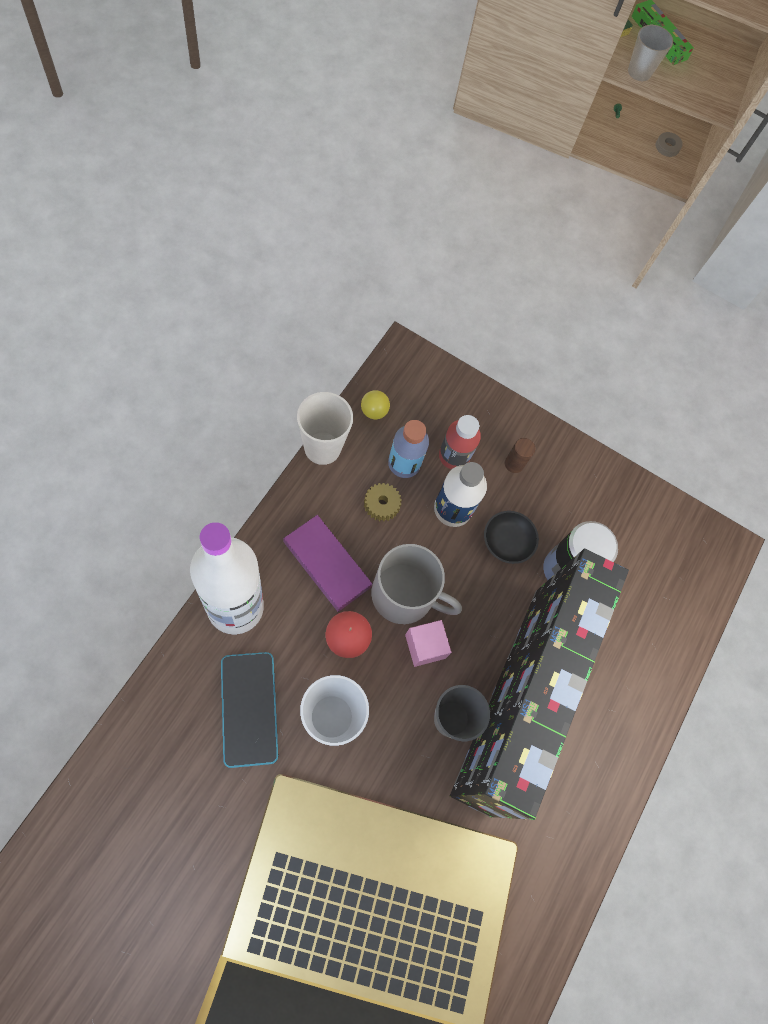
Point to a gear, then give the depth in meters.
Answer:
(387, 497), 1.134 meters

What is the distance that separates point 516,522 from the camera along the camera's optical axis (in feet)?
3.784

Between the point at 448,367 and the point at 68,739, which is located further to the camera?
the point at 68,739

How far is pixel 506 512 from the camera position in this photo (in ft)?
3.756

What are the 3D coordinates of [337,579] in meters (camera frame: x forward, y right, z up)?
(1.082, -0.063, -0.092)

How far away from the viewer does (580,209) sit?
218.4cm

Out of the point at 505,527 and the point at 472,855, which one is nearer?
the point at 472,855

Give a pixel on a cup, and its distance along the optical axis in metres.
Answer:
[324,425], 1.158 metres

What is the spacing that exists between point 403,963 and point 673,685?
0.506 metres

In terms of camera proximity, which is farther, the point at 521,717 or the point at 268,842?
the point at 268,842

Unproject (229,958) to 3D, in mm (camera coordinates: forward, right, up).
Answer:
(921, -179, -518)

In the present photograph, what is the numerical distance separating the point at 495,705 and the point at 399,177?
1.629 meters

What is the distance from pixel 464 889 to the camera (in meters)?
0.974

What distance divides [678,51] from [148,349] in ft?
5.000

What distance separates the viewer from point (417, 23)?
2.363m

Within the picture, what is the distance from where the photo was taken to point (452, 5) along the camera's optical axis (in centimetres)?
240.5

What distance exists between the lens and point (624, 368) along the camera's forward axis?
79.54 inches

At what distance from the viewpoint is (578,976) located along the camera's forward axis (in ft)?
5.017

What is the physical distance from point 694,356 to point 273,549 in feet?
4.663
